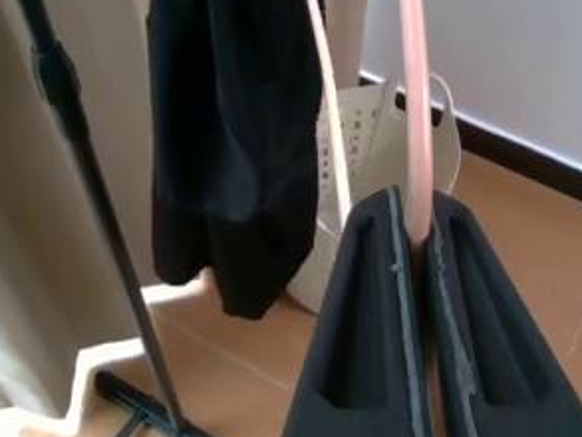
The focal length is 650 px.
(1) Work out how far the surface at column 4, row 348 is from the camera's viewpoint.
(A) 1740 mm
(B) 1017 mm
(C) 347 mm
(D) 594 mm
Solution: (B) 1017 mm
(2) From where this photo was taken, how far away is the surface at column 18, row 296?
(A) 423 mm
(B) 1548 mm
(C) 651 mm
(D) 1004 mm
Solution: (D) 1004 mm
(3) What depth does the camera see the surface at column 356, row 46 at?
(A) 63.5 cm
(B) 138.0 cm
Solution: (B) 138.0 cm
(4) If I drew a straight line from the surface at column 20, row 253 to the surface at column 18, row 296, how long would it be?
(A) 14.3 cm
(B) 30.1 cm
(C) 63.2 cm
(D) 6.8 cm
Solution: (D) 6.8 cm
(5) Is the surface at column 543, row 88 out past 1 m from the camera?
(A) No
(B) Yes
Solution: (B) Yes
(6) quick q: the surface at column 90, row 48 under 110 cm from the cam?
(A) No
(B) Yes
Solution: (B) Yes
